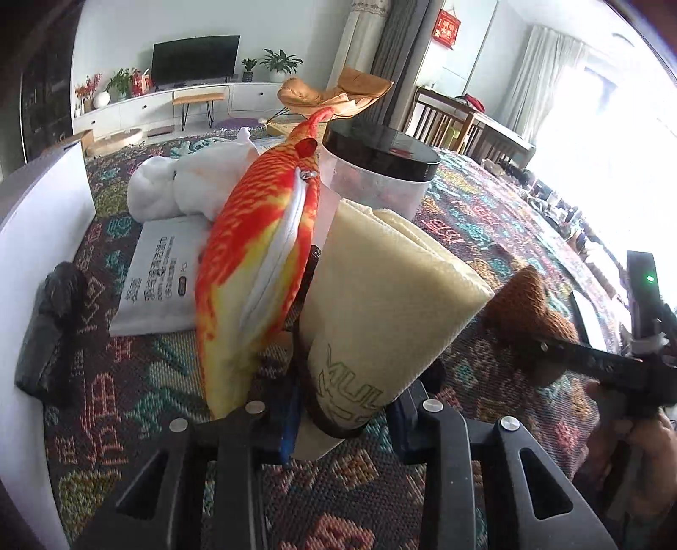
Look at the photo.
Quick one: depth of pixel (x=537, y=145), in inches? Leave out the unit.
88.5

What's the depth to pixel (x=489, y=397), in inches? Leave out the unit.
7.3

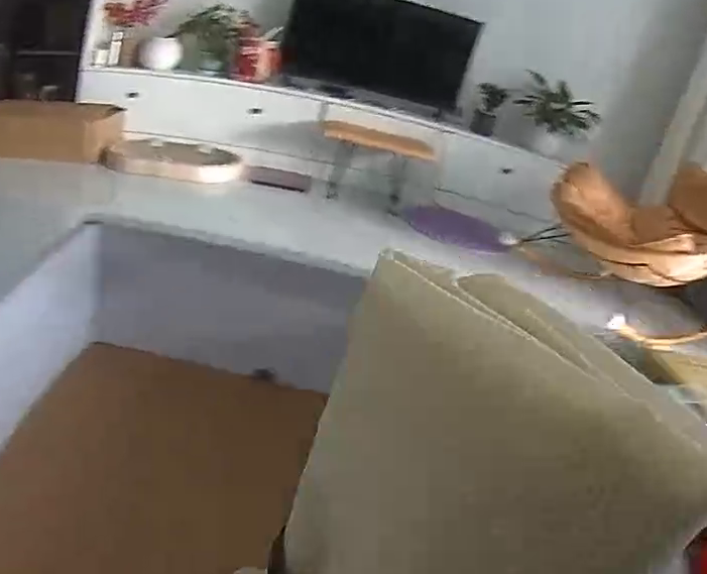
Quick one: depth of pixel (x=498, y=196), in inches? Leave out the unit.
118.1

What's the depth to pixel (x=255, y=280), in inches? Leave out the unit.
17.3

